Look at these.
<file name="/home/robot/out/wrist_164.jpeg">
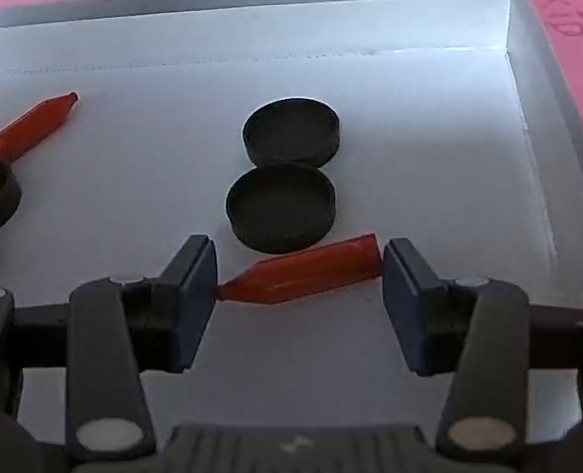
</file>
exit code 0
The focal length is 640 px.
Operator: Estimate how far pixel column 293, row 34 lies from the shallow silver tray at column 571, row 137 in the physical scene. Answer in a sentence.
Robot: distance from the shallow silver tray at column 571, row 137 to pixel column 293, row 34 is roughly 5.0 inches
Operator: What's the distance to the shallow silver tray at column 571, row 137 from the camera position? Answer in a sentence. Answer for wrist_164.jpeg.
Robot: The distance from the camera to the shallow silver tray at column 571, row 137 is 6.5 inches.
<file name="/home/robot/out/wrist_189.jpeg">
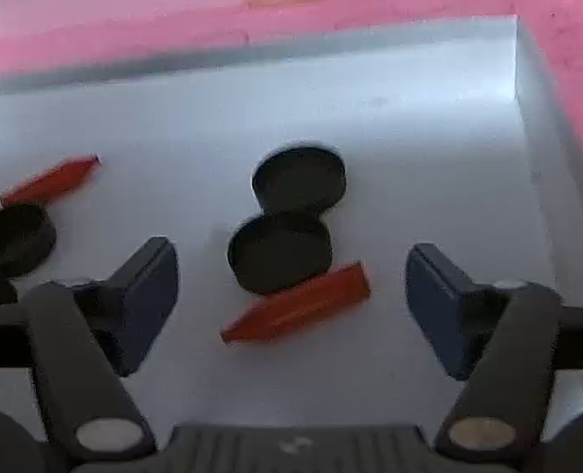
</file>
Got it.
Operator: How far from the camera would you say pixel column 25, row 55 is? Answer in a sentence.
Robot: Measured from the camera, pixel column 25, row 55 is 14.7 inches away.
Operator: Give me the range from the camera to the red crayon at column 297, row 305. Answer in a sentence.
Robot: From the lens, the red crayon at column 297, row 305 is about 7.3 inches away.
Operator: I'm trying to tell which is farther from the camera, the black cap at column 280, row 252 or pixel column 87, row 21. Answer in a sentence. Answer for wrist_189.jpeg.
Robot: Of the black cap at column 280, row 252 and pixel column 87, row 21, the one sitting further away is pixel column 87, row 21.
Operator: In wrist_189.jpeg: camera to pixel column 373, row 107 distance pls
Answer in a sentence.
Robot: The distance from the camera to pixel column 373, row 107 comes out to 9.8 inches.
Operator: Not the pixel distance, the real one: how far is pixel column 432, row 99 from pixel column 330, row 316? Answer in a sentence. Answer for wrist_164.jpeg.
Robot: The distance of pixel column 432, row 99 from pixel column 330, row 316 is about 3.9 inches.
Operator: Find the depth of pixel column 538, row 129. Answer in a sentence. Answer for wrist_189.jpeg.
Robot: Measured from the camera, pixel column 538, row 129 is 8.2 inches away.
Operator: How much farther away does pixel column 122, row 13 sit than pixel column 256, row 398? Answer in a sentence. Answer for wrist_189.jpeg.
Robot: The camera's distance to pixel column 122, row 13 is greater than its distance to pixel column 256, row 398 by 8.0 inches.
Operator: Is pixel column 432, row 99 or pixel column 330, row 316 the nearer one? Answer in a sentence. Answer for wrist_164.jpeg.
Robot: Of pixel column 432, row 99 and pixel column 330, row 316, nearest the camera position is pixel column 330, row 316.
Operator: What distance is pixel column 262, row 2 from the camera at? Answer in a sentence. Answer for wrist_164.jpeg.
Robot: Pixel column 262, row 2 sits 9.6 inches from the camera.
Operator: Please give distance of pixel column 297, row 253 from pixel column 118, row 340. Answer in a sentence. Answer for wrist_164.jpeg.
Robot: The 3D distance between pixel column 297, row 253 and pixel column 118, row 340 comes to 3.9 inches.
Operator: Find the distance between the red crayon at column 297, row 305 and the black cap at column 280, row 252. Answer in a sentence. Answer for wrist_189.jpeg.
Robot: The distance from the red crayon at column 297, row 305 to the black cap at column 280, row 252 is 1.0 inches.
